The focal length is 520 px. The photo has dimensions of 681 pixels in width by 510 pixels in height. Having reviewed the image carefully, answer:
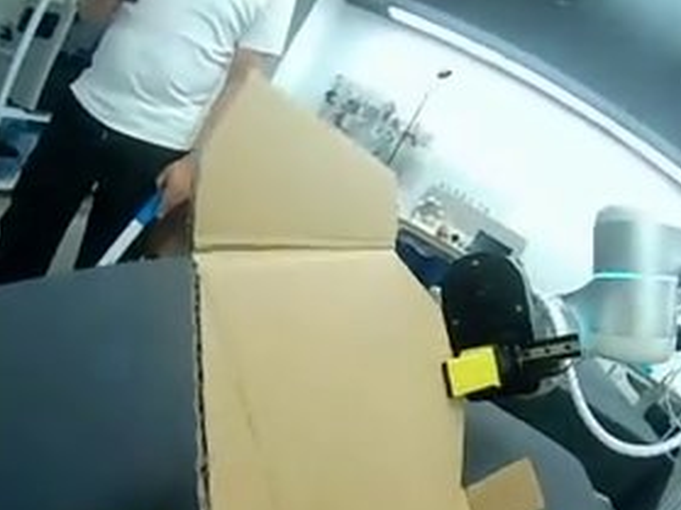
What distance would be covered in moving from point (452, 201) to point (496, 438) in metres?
3.824

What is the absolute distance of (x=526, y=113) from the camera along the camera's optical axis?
14.103 feet

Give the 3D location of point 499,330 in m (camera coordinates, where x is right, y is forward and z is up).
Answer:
(0.118, 0.368, -0.054)

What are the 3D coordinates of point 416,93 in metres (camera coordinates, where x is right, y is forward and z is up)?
(0.679, 4.575, 1.514)

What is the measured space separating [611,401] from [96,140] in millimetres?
1581

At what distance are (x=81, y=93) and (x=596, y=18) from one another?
421.0cm

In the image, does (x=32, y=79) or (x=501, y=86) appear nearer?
(x=32, y=79)

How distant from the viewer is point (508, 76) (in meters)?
4.334

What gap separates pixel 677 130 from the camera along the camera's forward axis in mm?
3757

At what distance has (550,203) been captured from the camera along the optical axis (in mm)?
4240

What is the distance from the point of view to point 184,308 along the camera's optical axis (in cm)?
56.3

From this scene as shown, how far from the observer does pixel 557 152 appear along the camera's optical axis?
4.221 m

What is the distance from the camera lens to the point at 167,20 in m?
1.021

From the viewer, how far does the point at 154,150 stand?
1.155 meters

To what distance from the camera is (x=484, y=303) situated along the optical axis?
0.379 metres

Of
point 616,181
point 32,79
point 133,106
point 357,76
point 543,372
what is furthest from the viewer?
point 357,76

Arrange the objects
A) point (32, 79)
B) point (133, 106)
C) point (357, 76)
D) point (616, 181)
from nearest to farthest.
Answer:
point (133, 106) → point (32, 79) → point (616, 181) → point (357, 76)

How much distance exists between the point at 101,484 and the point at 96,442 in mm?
39

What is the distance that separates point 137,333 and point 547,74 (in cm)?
441.1

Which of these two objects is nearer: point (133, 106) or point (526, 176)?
point (133, 106)

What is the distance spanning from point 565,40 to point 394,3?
1531mm

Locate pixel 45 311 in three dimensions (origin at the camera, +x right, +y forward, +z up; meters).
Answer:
(-0.268, 0.410, -0.039)
